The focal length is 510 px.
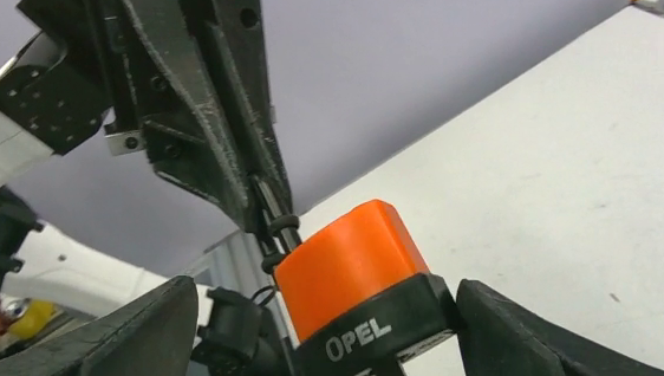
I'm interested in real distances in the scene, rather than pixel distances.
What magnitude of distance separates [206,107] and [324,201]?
0.65 m

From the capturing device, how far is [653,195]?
581 millimetres

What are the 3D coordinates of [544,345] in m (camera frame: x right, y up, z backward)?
(0.038, -0.028, -0.090)

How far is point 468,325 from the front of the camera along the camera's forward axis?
0.13 metres

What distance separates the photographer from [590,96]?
727mm

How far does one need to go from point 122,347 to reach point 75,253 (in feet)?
1.51

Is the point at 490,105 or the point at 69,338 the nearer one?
the point at 69,338

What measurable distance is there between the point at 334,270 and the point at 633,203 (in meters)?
0.56

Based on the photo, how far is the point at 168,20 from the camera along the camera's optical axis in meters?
0.19

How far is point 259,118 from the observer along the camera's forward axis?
0.623 ft

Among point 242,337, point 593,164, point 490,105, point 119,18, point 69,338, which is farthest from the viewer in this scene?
point 490,105

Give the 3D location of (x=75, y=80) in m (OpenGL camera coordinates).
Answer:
(-0.151, 0.063, -0.306)

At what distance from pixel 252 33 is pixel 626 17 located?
2.643ft

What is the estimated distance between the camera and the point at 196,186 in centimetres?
21.6

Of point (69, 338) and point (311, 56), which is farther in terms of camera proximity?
point (311, 56)

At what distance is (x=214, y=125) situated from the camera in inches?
7.20

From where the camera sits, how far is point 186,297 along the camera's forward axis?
0.451 feet

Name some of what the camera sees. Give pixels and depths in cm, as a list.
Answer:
- black base marked OPEL (376, 344): 13.2 cm
